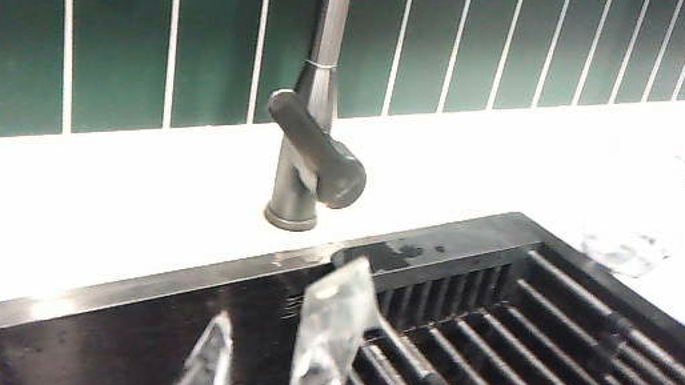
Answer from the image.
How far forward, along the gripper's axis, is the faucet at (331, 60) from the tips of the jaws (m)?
0.360 metres.
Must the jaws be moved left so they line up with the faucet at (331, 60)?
No.
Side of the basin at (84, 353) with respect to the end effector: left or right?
Left.
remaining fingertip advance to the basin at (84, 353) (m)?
0.195 metres.
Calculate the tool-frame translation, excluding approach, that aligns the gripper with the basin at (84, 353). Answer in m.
0.142 metres to the left, 0.237 metres down.
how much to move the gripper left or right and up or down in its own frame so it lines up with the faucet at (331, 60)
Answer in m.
0.013 metres to the right, 0.108 metres down.
